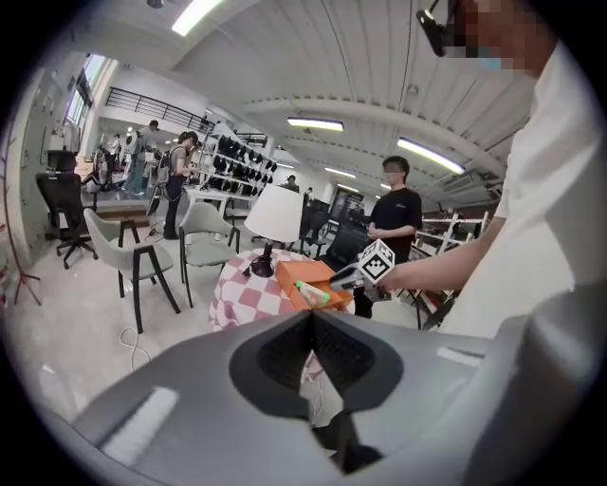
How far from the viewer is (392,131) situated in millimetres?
2018

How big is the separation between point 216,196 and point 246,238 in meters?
0.992

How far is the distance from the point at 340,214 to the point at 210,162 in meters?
4.011

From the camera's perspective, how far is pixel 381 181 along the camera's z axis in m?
4.476

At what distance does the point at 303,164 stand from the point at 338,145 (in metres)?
1.702

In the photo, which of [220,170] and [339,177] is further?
[339,177]

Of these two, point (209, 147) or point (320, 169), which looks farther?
point (320, 169)

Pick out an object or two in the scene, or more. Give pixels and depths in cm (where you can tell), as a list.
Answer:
- person [392,223]
- container [300,278]: 53.6 cm

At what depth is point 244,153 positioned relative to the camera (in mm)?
2771

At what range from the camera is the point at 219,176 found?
253.7 centimetres

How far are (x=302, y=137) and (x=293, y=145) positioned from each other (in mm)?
797

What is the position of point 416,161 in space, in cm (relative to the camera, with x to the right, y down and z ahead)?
(259.3, -188.0, 256.8)

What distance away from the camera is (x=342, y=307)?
0.544m

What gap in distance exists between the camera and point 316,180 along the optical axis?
494.1cm

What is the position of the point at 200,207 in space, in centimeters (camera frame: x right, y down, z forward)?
(-96.5, -32.5, 113.1)

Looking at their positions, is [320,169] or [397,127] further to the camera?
[320,169]

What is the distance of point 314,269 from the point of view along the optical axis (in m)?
0.646

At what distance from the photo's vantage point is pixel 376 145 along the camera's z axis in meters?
2.759
